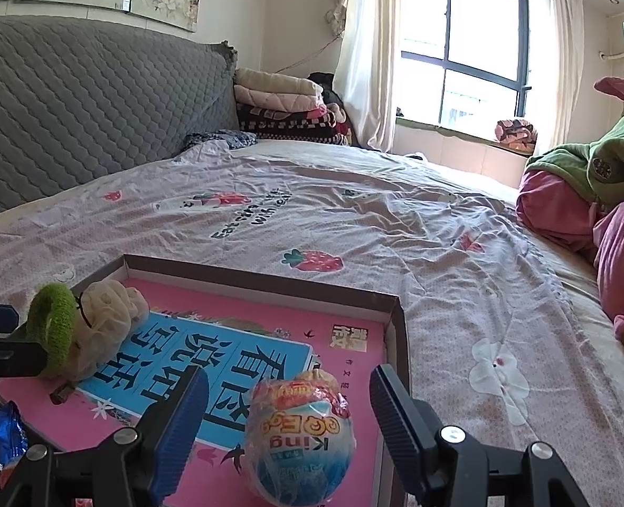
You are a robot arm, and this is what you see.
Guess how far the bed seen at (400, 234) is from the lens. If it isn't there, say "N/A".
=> The bed seen at (400, 234) sits about 20.7 in away.
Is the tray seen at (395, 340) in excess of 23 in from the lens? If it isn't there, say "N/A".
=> no
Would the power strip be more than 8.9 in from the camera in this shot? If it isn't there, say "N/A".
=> N/A
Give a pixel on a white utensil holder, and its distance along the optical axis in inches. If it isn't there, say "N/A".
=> N/A
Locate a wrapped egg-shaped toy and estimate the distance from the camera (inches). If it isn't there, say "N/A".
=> (299, 446), 4.7 in
